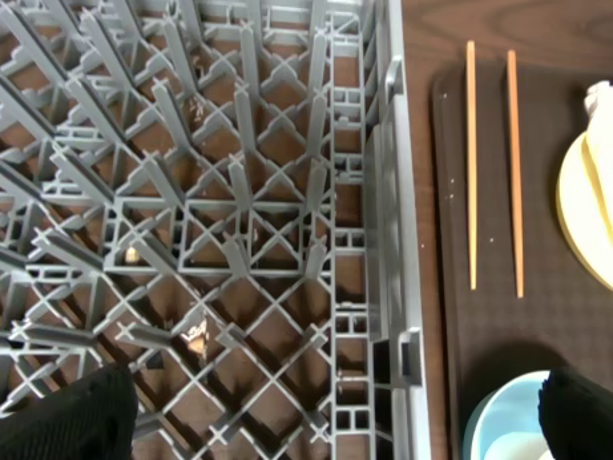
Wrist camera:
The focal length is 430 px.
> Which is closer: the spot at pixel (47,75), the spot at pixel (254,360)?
The spot at pixel (254,360)
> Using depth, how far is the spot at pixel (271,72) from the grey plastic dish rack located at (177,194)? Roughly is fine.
Approximately 6 inches
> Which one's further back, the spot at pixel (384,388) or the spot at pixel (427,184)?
The spot at pixel (427,184)
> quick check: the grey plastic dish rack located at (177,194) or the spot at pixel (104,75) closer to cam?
The grey plastic dish rack located at (177,194)
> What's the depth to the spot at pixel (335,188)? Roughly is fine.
Approximately 14 inches
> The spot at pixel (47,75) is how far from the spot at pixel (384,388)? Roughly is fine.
Approximately 14 inches
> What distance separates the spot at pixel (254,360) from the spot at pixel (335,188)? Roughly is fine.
Approximately 6 inches
